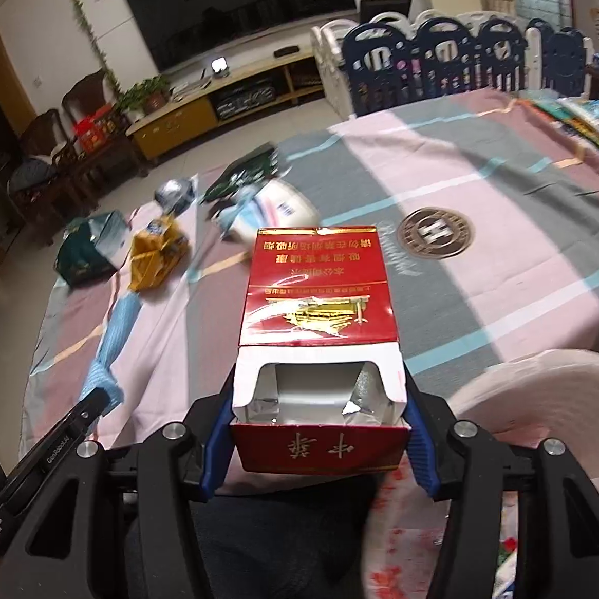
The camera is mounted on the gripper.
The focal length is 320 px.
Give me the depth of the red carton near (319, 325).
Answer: 4.2 in
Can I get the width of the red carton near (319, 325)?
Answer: 2.1 in
